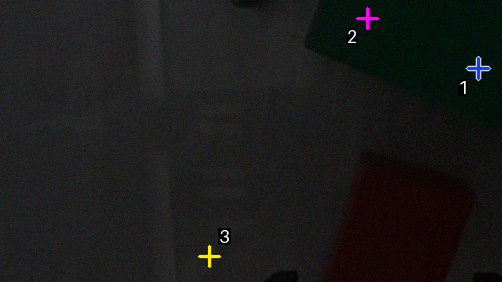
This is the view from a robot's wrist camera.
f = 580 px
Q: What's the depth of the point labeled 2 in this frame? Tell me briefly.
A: The depth is 108 mm.
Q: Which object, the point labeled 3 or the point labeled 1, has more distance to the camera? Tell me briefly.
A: The point labeled 3, I'd say.
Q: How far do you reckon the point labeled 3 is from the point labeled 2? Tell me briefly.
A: ~69 mm
